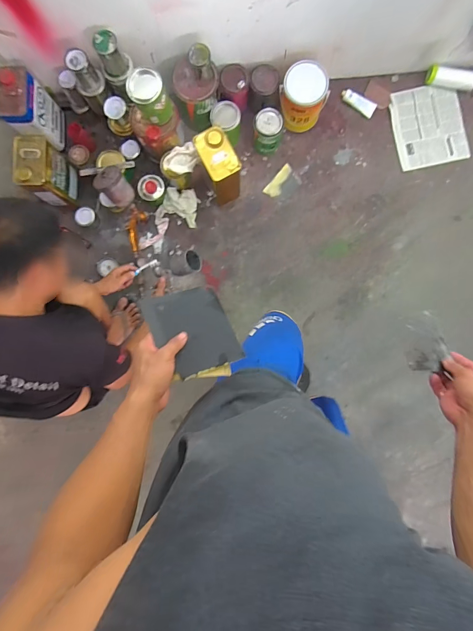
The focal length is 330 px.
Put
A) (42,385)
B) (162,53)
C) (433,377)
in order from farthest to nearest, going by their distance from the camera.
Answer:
(162,53) → (42,385) → (433,377)

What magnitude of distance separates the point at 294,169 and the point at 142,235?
66.9 centimetres

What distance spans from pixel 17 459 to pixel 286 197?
1.513m

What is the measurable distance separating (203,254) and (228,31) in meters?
0.731

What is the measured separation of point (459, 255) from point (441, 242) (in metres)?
0.094

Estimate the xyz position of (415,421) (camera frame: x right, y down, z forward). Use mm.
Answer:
(708, 420, 1301)

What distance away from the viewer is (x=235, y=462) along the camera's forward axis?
0.945 ft

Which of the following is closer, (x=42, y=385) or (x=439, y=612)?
(x=439, y=612)

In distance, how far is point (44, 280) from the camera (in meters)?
0.750

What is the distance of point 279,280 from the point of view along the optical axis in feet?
4.203

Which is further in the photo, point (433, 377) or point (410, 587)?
point (433, 377)

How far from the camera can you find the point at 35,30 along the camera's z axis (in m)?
1.035

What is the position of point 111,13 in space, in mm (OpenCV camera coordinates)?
(-384, -929, 1014)

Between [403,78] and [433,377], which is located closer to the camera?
[433,377]

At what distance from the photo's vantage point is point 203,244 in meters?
1.321

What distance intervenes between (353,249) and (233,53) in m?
0.824

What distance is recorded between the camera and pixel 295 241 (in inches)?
52.51

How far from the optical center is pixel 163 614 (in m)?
0.160

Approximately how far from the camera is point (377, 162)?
1.303 m

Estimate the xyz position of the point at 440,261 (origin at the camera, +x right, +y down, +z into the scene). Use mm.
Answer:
(841, -222, 1358)

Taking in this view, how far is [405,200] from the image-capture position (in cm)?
129.8

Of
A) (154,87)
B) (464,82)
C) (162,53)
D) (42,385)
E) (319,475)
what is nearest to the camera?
(319,475)

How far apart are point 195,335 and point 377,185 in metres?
1.127
